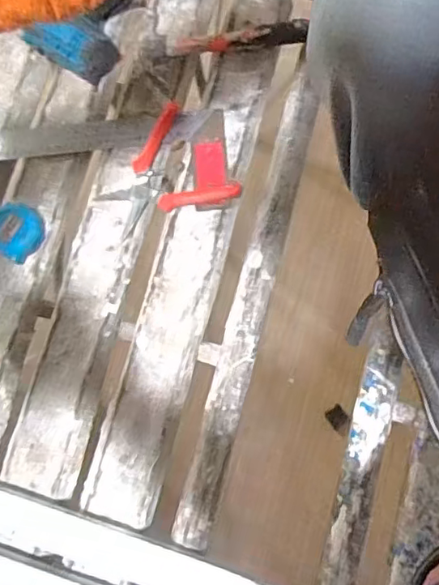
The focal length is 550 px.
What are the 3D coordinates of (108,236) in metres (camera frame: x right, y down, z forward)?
(-0.130, -0.066, 0.657)

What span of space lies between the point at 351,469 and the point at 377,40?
0.467 m

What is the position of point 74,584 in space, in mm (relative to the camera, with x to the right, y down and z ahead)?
(-148, 298, 586)

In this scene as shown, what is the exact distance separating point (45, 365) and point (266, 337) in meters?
1.705

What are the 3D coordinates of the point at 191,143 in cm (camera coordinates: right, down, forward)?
(-3.3, -17.9, 65.8)

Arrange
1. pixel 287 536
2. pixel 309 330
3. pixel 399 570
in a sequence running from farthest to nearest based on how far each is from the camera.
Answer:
pixel 309 330, pixel 287 536, pixel 399 570

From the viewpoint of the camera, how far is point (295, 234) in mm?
2337

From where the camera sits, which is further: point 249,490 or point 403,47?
point 249,490

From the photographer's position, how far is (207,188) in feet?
2.086

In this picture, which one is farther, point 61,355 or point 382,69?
point 61,355

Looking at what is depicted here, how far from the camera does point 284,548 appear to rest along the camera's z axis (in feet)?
6.861

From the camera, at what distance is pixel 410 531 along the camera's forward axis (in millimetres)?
584

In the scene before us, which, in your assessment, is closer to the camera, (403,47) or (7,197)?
(403,47)

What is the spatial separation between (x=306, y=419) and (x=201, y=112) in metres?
1.798

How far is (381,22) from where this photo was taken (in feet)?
0.800

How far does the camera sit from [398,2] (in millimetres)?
238

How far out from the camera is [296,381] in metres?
2.269

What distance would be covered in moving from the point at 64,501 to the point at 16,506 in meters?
0.048

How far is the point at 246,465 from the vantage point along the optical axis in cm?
219.1

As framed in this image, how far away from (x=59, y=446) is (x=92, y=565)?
12.7cm

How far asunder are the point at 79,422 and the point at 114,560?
0.147 m

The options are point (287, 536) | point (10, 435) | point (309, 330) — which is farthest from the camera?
point (309, 330)

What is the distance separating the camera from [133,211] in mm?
660
